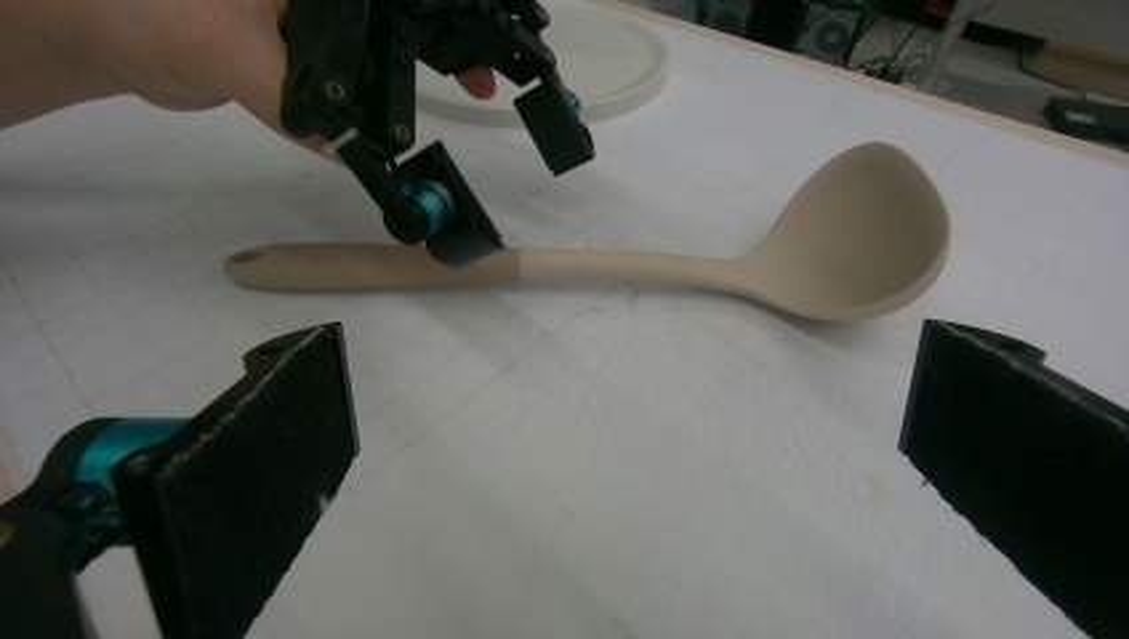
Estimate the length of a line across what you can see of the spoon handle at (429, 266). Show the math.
Real span ~ 21.4 cm
Edges: (225, 266), (722, 266)
Span in pixels = 722 - 225 = 497 px
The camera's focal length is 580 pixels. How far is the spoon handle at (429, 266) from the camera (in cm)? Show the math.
Distance from the camera = focal length * real span / span in pixels = 580 * 21.4 / 497 = 25.0 cm
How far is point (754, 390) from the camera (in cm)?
21.7
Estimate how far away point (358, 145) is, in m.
0.180
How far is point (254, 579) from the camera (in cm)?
6.2
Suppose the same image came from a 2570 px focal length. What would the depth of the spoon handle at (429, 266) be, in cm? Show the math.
Distance from the camera = focal length * real span / span in pixels = 2570 * 21.4 / 497 = 110.7 cm
